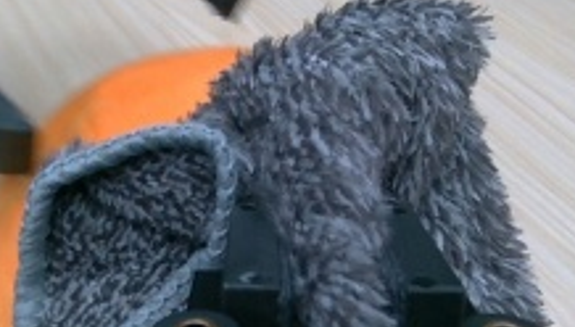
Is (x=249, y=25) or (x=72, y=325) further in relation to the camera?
(x=249, y=25)

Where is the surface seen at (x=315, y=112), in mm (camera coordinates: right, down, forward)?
(4, -8, 89)

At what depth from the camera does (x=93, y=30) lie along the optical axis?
1.101 feet

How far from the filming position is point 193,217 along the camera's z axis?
9.5cm

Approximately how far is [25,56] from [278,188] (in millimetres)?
274

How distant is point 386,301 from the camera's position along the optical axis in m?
0.075

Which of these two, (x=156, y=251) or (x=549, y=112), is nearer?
(x=156, y=251)

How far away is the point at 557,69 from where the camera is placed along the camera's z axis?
350mm

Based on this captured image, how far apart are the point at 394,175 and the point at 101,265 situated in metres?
0.054

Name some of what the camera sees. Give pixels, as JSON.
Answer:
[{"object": "grey fuzzy cloth", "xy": [362, 133]}]

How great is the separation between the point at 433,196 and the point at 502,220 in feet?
0.048

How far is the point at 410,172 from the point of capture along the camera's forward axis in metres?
0.099

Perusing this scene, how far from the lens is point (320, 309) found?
2.87 inches

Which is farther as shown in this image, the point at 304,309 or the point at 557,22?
the point at 557,22

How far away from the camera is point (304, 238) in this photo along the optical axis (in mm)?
79

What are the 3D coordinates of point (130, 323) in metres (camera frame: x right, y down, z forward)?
(-0.026, 0.026, 0.092)

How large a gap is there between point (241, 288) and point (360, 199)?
2.3 centimetres

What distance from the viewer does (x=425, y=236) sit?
85 mm
